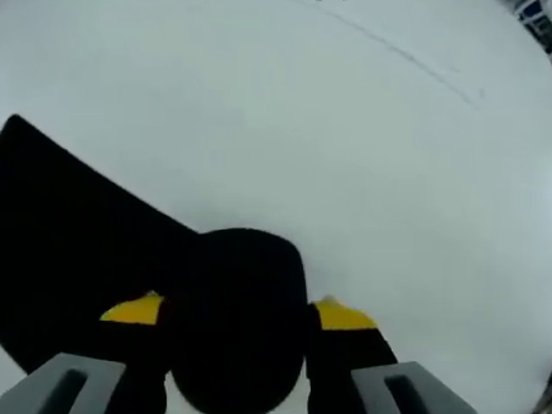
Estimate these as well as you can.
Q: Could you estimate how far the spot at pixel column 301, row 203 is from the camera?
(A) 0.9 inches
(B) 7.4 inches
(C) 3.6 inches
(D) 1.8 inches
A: B
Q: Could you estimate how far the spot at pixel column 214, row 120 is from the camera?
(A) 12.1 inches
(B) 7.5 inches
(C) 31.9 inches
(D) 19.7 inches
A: B
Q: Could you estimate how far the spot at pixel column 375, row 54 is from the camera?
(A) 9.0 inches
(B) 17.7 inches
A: A
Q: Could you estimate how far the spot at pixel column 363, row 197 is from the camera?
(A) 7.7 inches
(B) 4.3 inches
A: A
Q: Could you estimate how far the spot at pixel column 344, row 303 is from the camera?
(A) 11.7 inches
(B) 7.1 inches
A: B
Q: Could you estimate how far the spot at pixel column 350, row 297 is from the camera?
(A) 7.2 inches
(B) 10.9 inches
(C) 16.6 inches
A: A
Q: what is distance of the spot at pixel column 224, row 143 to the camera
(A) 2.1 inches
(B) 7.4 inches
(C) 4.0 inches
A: B
